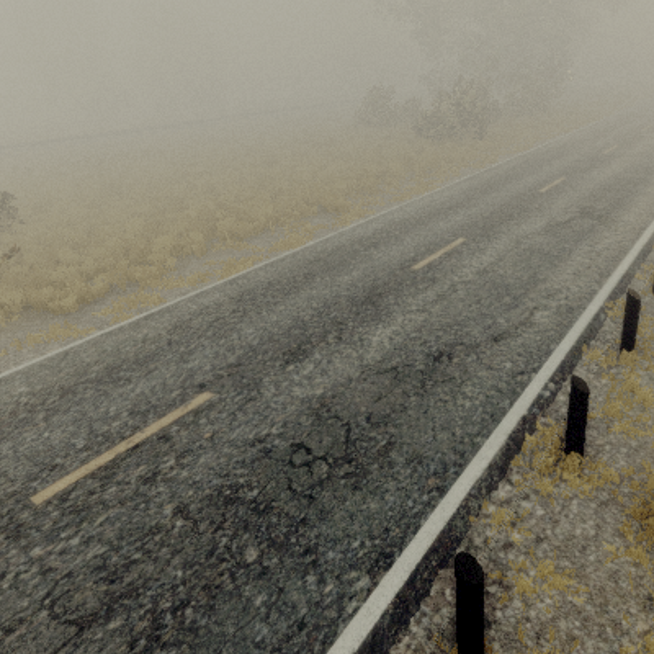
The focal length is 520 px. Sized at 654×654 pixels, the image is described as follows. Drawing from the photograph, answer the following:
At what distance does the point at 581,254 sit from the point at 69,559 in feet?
33.1

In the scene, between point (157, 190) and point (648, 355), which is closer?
point (648, 355)

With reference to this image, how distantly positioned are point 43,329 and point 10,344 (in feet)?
2.24

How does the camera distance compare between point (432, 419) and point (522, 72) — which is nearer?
point (432, 419)

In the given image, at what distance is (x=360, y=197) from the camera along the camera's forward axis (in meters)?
18.2

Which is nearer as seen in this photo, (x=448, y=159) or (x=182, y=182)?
(x=448, y=159)

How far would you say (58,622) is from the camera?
463 cm

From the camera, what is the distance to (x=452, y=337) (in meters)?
7.96

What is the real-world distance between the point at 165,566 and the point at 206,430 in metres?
1.89

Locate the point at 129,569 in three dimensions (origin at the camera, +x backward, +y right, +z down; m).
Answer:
(-4.97, -1.68, 2.11)

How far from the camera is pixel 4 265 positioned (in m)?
14.5

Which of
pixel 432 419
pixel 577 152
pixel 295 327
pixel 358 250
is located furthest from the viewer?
pixel 577 152

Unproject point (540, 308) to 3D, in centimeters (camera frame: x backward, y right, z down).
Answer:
(-855, 368, -33)

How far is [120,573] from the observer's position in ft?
16.3

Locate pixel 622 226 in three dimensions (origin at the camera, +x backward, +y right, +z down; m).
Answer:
(-11.90, 7.26, -2.48)

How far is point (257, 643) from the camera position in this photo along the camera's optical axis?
13.8 ft

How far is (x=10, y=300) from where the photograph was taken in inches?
470

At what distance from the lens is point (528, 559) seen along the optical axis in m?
4.63

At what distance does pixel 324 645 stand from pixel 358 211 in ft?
45.3

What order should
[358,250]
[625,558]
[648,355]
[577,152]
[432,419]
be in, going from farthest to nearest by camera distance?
[577,152] > [358,250] > [648,355] > [432,419] > [625,558]

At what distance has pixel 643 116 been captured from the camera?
29.8m
